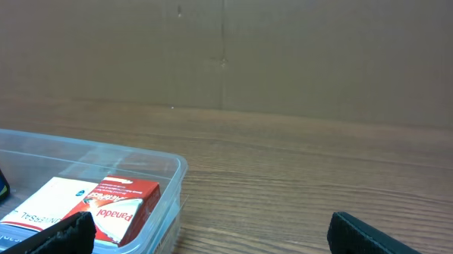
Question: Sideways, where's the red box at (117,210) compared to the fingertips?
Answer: 90 millimetres to the left

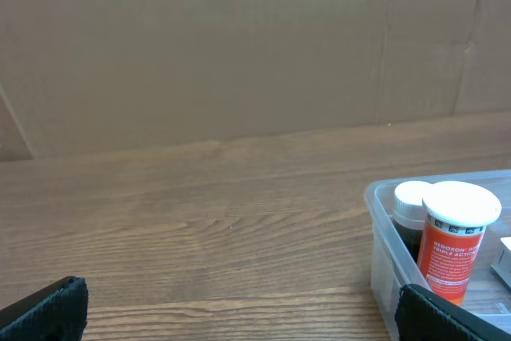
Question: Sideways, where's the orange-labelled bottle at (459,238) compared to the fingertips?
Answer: 110 millimetres to the right

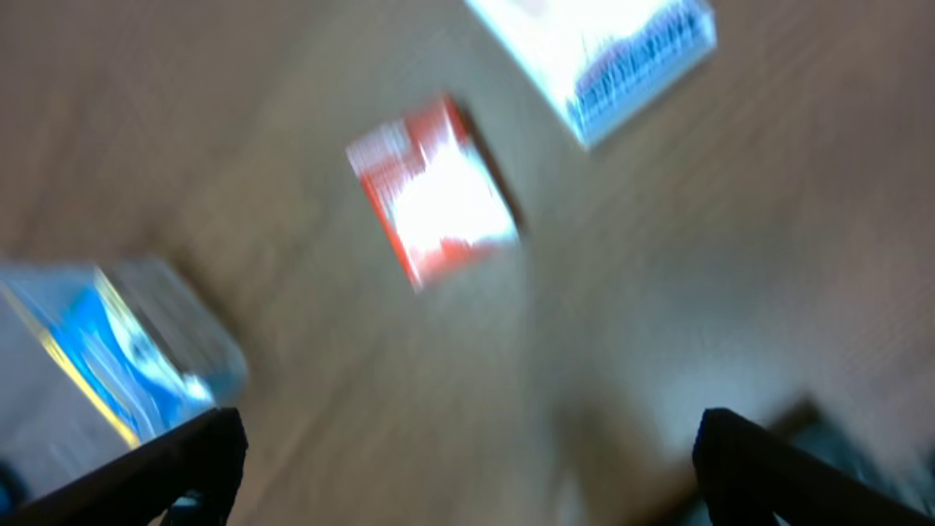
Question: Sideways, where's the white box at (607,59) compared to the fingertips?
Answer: 70 millimetres to the right

